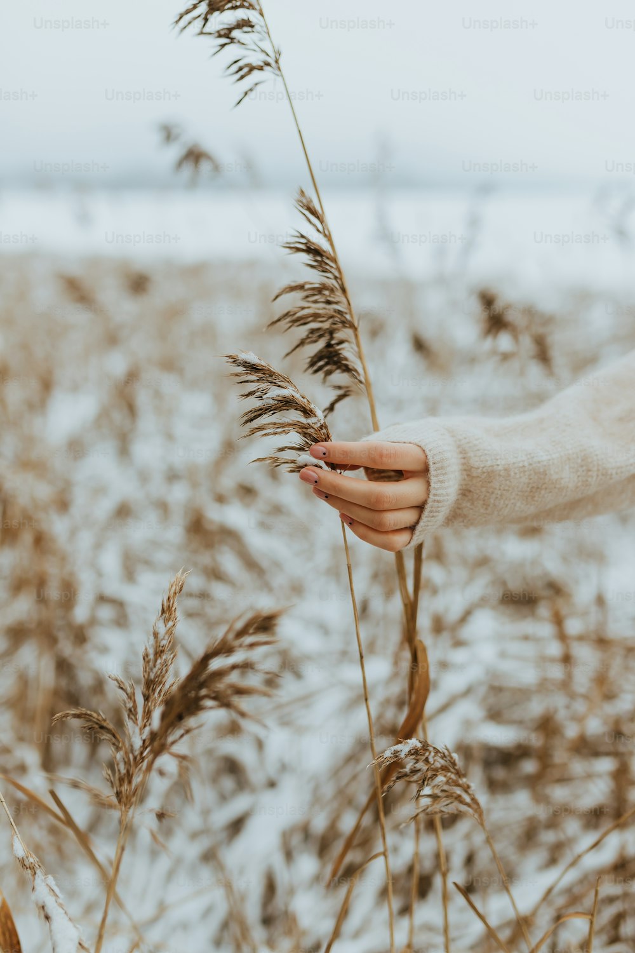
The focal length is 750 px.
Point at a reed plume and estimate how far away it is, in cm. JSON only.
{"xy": [322, 307], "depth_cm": 56.6}
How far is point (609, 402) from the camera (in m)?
0.616
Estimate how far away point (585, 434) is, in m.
0.583
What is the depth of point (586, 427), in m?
0.590
